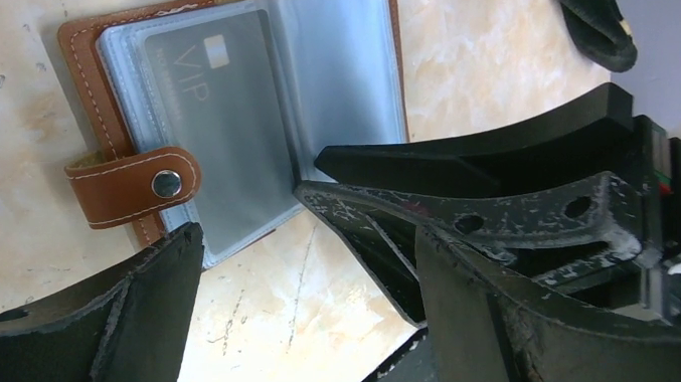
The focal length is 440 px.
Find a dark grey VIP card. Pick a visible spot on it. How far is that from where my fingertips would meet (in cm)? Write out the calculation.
Where the fingertips would meet: pixel (307, 234), depth ≈ 14.9 cm
Dark grey VIP card: pixel (210, 61), depth ≈ 15.7 cm
Ahead = object depth − fingertip depth = 15.7 − 14.9 = 0.8 cm
Right of the fingertips ≈ -3.5 cm
Down from the fingertips ≈ -6.1 cm
Total distance = √(ahead² + right² + down²) = √(0.8² + (-3.5)² + (-6.1)²) = 7.1 cm
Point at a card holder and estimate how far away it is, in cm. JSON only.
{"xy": [242, 76], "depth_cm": 16.8}
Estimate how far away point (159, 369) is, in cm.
10.6
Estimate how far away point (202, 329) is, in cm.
19.2
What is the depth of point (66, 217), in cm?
14.9
